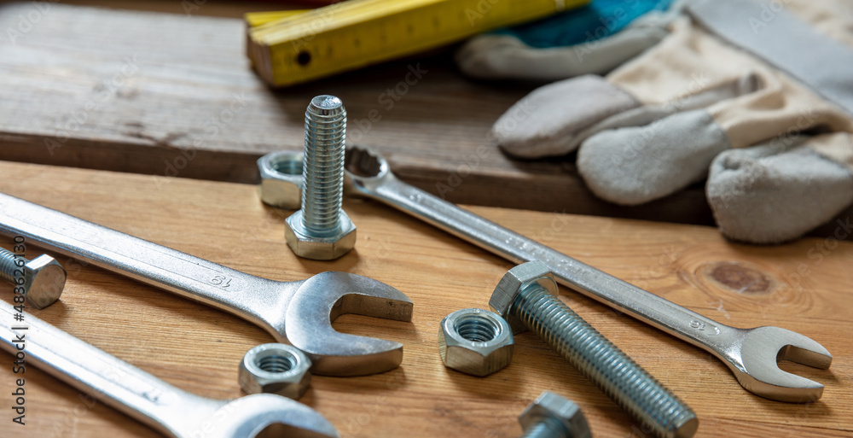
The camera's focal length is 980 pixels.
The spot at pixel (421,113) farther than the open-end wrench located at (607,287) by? 3.8 inches
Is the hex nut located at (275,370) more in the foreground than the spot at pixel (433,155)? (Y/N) Y
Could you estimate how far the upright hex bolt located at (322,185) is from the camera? 11.7 inches
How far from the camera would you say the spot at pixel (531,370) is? 10.9 inches
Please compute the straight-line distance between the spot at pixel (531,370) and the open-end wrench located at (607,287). 1.7 inches
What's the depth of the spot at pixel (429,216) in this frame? 12.9 inches
